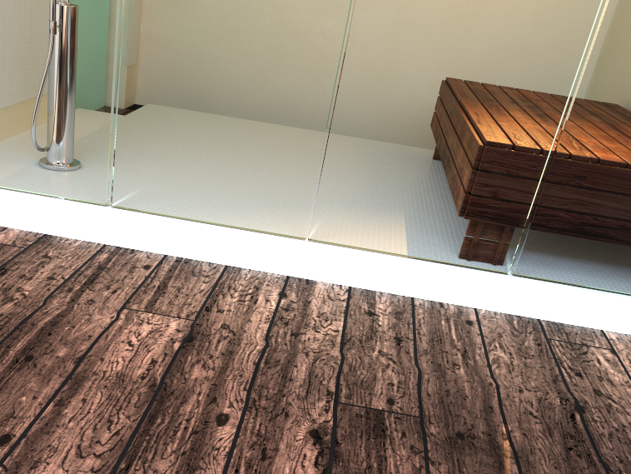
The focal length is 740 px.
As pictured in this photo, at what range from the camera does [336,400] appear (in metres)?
1.81

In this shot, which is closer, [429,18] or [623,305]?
[429,18]

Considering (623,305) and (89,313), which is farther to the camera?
(623,305)

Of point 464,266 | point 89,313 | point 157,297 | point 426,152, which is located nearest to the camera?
point 89,313

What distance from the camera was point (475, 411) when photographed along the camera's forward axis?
73.4 inches

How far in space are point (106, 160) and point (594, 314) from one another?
1688 mm

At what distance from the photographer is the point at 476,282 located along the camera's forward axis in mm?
2450

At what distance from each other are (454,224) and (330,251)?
1.34 feet

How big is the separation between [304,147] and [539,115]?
715 mm

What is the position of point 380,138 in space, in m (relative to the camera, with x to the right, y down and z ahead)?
(0.20, -0.30, 2.32)

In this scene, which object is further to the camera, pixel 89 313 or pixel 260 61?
pixel 260 61

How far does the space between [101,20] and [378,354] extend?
4.29 ft

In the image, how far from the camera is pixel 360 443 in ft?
5.43

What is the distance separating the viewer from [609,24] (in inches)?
84.9

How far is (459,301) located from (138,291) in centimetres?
106

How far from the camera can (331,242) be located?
2466mm

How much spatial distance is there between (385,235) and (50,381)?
1186 mm

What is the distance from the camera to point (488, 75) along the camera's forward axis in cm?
223

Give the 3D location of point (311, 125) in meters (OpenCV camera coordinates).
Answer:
(-0.01, -0.35, 2.33)

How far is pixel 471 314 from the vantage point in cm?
243

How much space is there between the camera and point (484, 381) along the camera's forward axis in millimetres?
2019

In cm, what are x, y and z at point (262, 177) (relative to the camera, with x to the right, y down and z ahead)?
(-17, -19, 240)

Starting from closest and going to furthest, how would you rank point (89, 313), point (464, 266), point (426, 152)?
point (89, 313)
point (426, 152)
point (464, 266)
